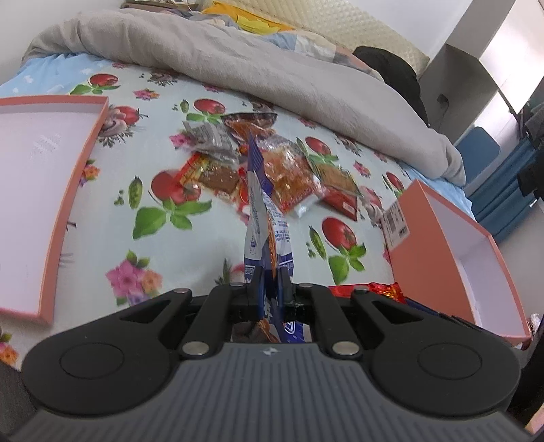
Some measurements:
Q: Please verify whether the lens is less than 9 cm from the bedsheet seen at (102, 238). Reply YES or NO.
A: NO
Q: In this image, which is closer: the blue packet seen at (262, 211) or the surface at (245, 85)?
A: the blue packet seen at (262, 211)
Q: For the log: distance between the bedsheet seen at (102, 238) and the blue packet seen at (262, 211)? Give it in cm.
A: 19.4 cm
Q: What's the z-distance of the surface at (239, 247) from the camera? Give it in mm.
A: 298 mm
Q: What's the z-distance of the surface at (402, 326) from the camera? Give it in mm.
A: 65 mm
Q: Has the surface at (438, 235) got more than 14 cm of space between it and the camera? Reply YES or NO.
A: YES
